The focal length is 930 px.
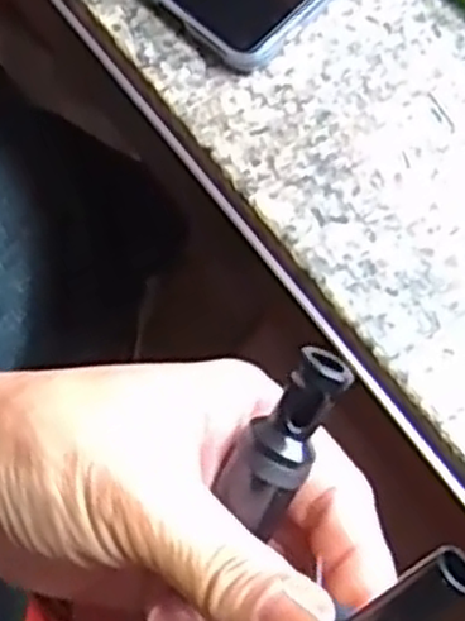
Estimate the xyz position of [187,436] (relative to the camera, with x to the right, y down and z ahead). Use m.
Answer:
(-0.011, 0.031, 0.231)

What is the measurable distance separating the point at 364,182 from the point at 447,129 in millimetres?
41

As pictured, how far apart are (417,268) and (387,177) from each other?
3.7 centimetres

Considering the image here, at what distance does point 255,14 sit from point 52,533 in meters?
0.209

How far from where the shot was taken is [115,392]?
9.17 inches

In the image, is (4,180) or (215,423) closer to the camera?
(215,423)

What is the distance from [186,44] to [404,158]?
93 millimetres

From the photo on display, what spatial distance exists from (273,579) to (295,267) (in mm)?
140

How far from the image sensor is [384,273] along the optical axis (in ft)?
1.053

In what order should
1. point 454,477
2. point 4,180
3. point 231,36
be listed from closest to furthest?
point 454,477, point 231,36, point 4,180

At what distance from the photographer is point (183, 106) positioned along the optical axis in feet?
1.115

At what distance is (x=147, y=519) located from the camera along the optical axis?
0.684ft

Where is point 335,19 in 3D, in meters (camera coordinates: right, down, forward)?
(0.040, -0.114, 0.360)

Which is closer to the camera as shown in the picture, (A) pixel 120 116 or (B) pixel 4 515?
(B) pixel 4 515

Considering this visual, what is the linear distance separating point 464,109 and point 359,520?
0.183 m

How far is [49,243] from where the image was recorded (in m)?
0.475

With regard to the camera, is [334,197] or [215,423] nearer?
[215,423]

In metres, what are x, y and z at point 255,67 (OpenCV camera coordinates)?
(0.009, -0.091, 0.345)

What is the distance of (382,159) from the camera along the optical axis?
0.338 metres

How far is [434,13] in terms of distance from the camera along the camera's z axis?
36.7 centimetres

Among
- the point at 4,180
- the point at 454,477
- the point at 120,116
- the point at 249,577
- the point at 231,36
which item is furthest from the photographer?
the point at 120,116

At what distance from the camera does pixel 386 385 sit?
311 mm

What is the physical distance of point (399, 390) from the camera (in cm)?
30.8
